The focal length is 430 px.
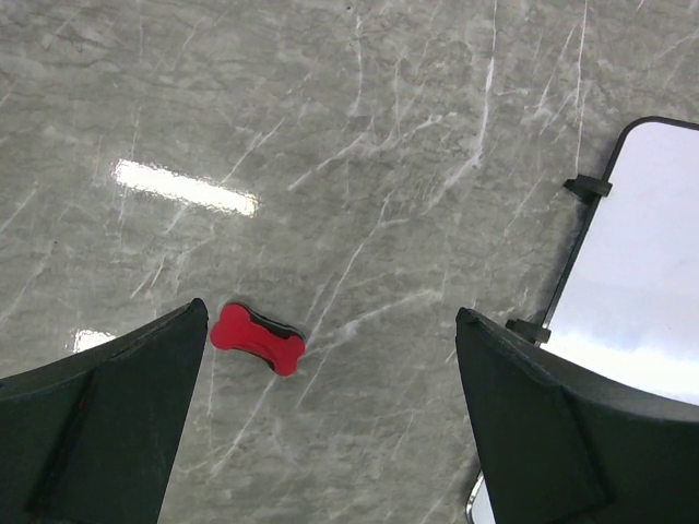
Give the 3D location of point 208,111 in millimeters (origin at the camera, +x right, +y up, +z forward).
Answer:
(-111, 121, 337)

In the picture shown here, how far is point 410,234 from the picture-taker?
1.262ft

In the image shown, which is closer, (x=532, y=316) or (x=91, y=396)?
(x=91, y=396)

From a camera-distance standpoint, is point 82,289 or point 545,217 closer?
point 82,289

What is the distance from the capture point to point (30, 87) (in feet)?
1.003

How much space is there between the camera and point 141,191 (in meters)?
0.328

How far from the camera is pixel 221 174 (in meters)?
0.342

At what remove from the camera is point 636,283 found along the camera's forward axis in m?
0.408

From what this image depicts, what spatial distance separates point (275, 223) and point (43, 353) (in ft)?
0.658

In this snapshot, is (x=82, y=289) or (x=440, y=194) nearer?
(x=82, y=289)

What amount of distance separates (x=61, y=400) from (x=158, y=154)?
29.3 centimetres

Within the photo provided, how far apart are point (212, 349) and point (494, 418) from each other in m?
0.282

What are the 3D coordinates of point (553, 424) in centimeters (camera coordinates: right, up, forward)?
(3.7, -2.9, 7.6)

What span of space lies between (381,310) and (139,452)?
0.956 feet

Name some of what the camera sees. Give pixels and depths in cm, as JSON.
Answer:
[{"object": "eraser", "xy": [257, 340], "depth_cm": 33.3}]

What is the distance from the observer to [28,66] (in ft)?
1.000

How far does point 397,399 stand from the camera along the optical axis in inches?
15.40

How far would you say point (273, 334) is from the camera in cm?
33.7
